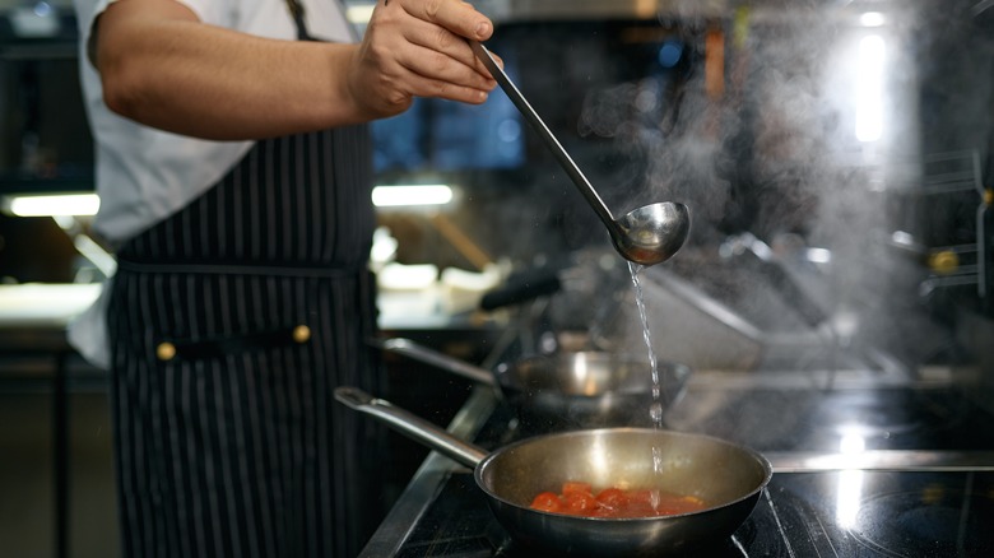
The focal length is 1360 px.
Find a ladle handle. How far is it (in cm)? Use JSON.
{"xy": [544, 134], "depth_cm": 120.1}
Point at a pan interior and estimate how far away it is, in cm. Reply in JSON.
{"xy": [625, 464], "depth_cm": 128.7}
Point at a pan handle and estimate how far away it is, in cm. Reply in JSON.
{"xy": [412, 426], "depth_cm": 128.2}
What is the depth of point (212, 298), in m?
1.608
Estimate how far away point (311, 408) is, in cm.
166.4
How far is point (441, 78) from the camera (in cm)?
122.5
